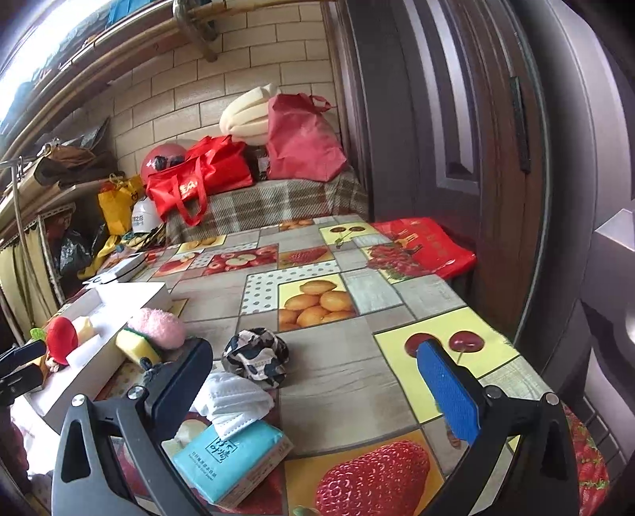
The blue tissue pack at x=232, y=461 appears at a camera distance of 11 cm.
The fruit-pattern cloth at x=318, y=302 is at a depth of 33 cm.
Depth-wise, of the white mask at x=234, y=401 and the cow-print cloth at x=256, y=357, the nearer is the white mask.
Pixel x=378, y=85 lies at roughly 64 cm from the camera.
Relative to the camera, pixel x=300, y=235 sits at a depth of 59 cm.
